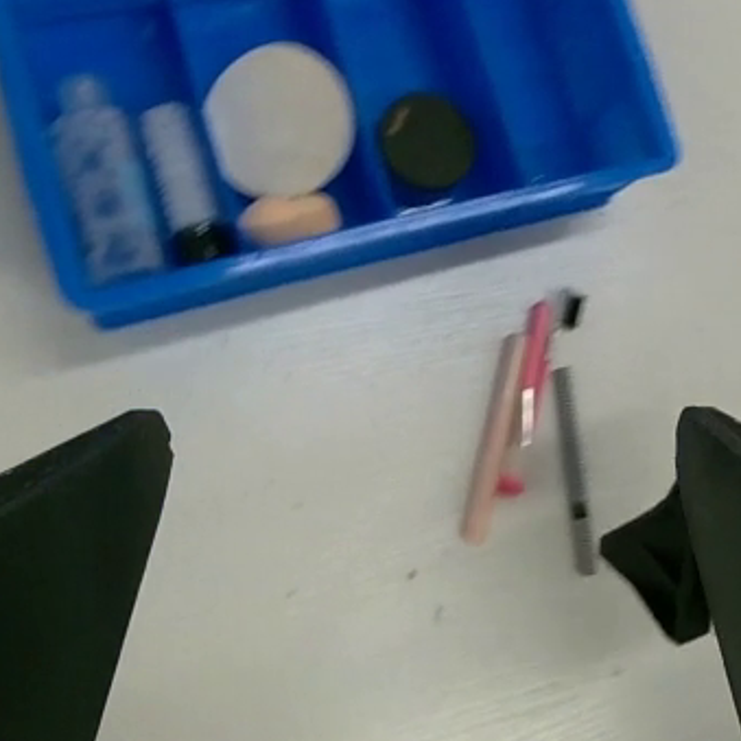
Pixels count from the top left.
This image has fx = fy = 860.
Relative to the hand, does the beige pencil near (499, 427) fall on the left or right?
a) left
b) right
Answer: b
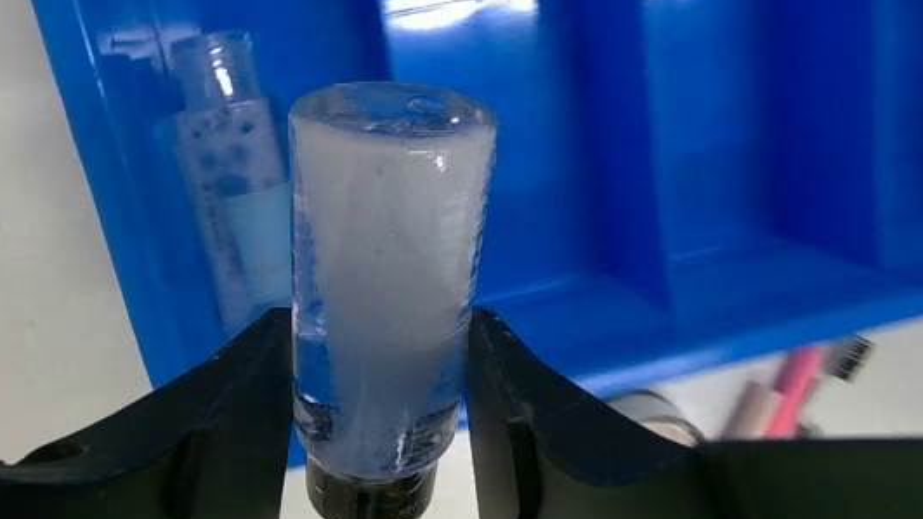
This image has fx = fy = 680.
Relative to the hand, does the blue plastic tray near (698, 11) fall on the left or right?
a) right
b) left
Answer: a
